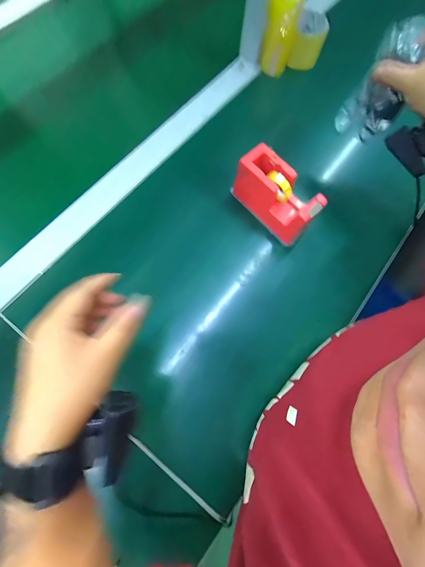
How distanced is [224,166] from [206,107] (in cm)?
14.8

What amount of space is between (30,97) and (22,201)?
1.265ft

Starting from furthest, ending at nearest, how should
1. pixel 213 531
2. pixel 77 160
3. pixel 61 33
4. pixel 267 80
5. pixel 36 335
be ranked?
1. pixel 77 160
2. pixel 61 33
3. pixel 267 80
4. pixel 213 531
5. pixel 36 335

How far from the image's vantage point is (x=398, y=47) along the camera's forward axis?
324 mm

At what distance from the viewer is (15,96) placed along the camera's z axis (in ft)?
2.86

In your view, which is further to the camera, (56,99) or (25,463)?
(56,99)

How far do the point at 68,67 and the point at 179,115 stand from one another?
0.41m

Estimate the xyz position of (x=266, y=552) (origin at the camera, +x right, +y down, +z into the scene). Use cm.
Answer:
(3.6, 17.8, 16.8)

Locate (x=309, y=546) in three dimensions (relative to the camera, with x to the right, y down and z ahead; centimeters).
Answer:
(6.0, 16.1, 15.6)

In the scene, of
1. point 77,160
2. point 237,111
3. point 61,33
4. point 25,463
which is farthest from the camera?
point 77,160

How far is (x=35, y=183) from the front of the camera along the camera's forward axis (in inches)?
40.84

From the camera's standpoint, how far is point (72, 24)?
2.252 ft

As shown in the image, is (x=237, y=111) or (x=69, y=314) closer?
(x=69, y=314)

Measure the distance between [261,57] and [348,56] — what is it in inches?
6.43

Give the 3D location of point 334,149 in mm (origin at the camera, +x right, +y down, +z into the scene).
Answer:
(223, -243, 464)

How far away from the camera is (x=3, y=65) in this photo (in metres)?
0.80

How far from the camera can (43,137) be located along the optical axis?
94.9 cm

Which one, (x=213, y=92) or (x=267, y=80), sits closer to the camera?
(x=267, y=80)

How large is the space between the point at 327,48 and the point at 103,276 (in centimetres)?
62.1

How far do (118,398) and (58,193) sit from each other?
111.8 centimetres

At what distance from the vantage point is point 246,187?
1.270ft

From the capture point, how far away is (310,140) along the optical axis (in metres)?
0.47

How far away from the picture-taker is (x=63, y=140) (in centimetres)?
95.4
